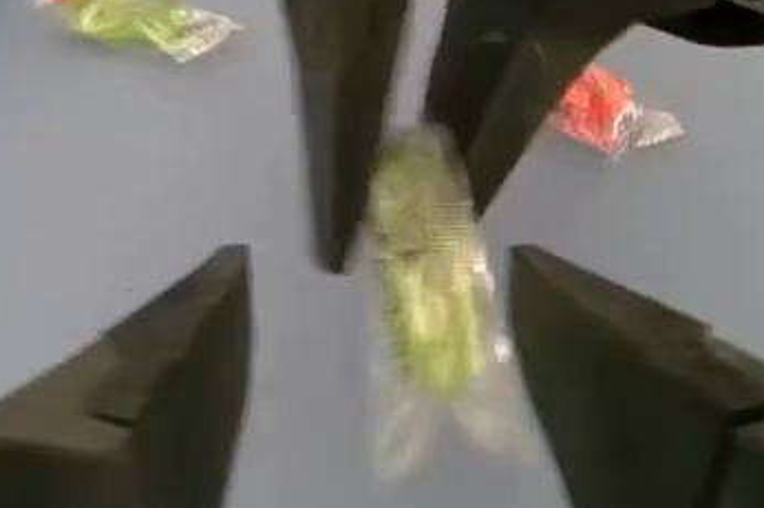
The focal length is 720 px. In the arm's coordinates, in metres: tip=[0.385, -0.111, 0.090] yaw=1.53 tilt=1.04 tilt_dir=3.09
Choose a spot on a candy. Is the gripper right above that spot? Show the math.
Candy: at (431, 292)
Spot straight below the gripper: (349, 470)
Gap right in the image ≈ 0.010 m
Gap up in the image ≈ 0.005 m
Image right, in the arm's axes = (cos(yaw), sin(yaw)) = (cos(1.53), sin(1.53)) = (0.041, 0.999)
Image up, in the arm's axes = (-sin(yaw), cos(yaw)) = (-0.999, 0.041)
Move = gap right * image right + gap up * image up = 0.010 * (0.041, 0.999) + 0.005 * (-0.999, 0.041) = (-0.005, 0.010) m
New position = tip + move = (0.385, -0.111) + (-0.005, 0.010) = (0.380, -0.101) m
Length of the move = sqrt((-0.005)^2 + 0.010^2) = 0.011 m
Lined up (within 0.02 m)? 0.011 < 0.02, so yes
